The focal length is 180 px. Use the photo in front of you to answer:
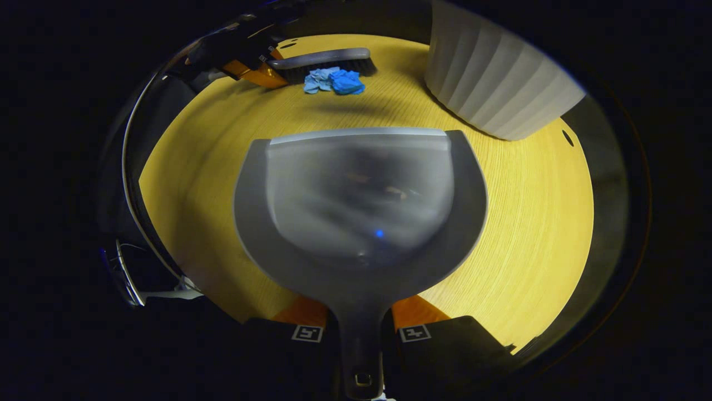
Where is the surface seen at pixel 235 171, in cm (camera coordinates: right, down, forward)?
(-14.8, -4.6, 17.5)

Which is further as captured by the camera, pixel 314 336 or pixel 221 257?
pixel 221 257

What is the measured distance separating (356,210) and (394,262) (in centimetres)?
6.0

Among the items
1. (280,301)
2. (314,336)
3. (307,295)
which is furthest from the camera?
(280,301)

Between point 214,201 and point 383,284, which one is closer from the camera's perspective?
point 383,284

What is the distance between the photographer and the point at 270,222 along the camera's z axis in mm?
152

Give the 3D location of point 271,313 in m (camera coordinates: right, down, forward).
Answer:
(-0.093, 0.132, 0.140)

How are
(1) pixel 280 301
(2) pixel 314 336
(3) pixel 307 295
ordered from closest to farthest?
(2) pixel 314 336
(3) pixel 307 295
(1) pixel 280 301

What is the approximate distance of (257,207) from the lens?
14.6cm

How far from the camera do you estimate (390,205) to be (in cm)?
15.0

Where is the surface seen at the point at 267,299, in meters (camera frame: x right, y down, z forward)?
(-0.094, 0.113, 0.144)

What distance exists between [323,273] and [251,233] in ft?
0.231

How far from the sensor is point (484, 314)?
11.8 cm

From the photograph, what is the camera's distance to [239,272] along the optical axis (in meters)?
0.151

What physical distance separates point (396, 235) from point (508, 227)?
12.8 centimetres

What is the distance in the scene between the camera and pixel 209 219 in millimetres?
165

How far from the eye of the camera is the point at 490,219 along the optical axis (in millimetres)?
142

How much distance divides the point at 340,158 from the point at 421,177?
0.254 feet

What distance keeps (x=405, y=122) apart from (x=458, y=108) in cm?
7.1

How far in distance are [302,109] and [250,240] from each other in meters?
0.182

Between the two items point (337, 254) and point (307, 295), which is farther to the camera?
point (337, 254)

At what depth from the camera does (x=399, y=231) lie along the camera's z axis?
145mm

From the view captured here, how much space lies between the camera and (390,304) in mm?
95
